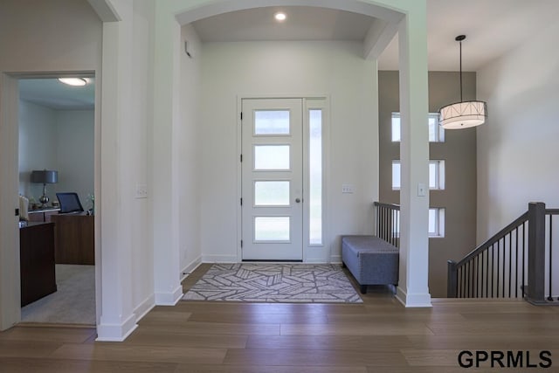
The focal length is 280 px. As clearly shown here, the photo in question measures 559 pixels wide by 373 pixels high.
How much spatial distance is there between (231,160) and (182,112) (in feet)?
3.27

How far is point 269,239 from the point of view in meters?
4.14

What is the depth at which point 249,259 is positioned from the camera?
4.12m

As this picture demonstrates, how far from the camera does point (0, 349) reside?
193 centimetres

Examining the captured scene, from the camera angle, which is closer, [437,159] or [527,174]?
[527,174]

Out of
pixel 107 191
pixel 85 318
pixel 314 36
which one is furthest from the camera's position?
pixel 314 36

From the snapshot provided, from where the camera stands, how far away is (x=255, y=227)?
415 cm

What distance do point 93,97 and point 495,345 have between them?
7032 mm

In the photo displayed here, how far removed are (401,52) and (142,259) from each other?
10.3ft

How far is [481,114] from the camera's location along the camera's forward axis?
372 centimetres

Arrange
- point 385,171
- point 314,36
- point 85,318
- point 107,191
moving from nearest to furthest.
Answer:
point 107,191 → point 85,318 → point 314,36 → point 385,171

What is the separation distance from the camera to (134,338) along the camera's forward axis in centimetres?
207

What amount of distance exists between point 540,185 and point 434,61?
251 cm

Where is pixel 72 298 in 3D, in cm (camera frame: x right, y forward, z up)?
(-215, 289, -117)

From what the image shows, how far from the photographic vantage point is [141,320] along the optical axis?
7.66ft

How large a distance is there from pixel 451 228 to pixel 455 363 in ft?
13.2

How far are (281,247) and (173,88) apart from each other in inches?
101

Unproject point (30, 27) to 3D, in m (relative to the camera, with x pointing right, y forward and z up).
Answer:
(-1.99, 2.22, 1.27)

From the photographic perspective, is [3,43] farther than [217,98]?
No

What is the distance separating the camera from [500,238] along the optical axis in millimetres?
3201

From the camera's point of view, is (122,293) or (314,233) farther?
(314,233)

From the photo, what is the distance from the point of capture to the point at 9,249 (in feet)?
7.32

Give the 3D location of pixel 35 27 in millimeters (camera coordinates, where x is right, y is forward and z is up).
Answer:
(-1945, 2213, 1267)
